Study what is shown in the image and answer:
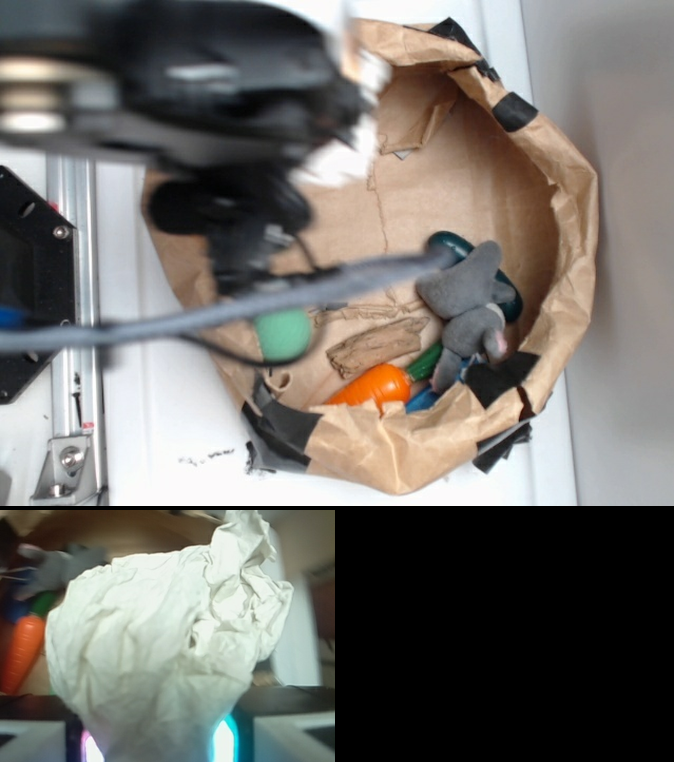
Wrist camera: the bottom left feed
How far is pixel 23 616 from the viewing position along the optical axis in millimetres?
198

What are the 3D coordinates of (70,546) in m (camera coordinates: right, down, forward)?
(-0.094, -0.087, 0.203)

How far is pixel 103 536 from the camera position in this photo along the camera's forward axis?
220mm

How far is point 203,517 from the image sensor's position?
0.540 ft

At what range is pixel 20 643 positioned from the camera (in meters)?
0.19

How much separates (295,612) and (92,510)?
248 millimetres

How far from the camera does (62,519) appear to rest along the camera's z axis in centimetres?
18.4

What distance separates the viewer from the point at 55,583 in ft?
0.63

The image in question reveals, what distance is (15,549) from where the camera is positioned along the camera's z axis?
14.9cm

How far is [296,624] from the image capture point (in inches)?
10.54

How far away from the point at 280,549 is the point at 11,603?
0.31 meters

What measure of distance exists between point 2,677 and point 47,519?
149mm

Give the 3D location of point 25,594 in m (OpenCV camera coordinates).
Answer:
(-0.129, -0.037, 0.186)

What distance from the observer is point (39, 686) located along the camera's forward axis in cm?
20.4

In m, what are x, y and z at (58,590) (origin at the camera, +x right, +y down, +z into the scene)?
(-0.106, -0.043, 0.203)

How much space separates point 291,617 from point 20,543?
286 millimetres

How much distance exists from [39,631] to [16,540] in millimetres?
84
